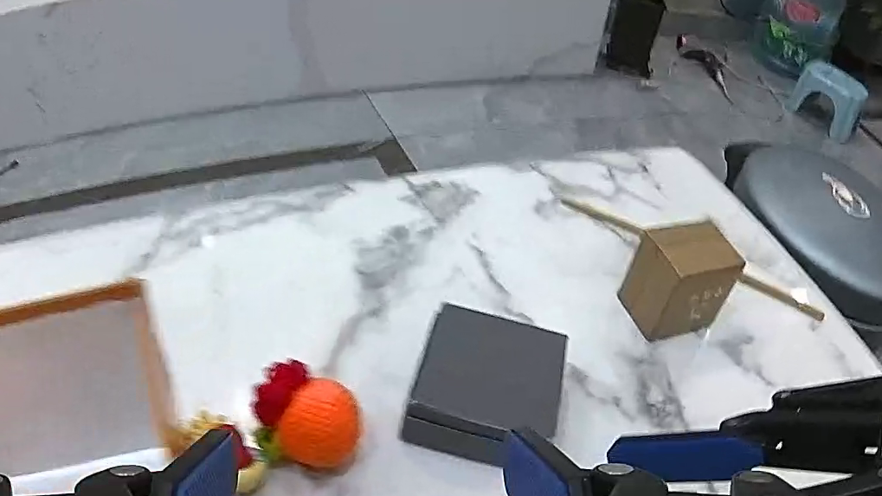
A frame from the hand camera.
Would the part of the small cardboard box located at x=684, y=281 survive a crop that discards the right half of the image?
No.
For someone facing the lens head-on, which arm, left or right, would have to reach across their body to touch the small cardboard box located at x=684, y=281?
Right.
